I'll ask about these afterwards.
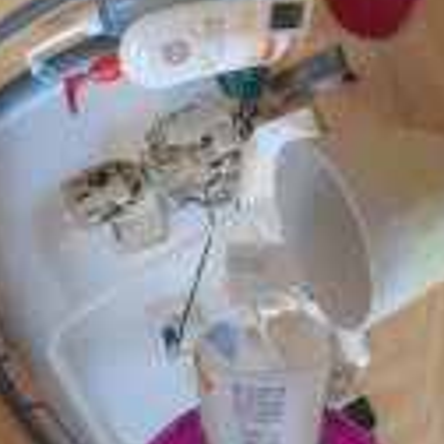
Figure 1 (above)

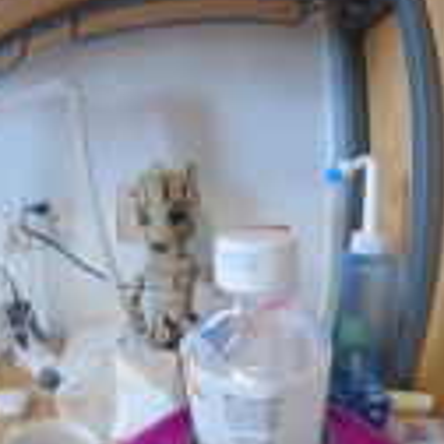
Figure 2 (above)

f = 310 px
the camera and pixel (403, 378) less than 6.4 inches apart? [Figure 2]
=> no
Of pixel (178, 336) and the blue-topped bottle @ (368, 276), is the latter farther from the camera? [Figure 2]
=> no
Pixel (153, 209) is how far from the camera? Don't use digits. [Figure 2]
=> eleven inches
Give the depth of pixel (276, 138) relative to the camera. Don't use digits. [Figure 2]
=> seventeen inches
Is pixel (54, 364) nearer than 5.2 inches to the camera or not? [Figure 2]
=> no
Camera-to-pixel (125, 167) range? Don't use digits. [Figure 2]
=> seventeen inches
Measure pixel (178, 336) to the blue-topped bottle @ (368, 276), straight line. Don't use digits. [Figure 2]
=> eight inches
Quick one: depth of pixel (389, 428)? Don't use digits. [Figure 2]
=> eight inches
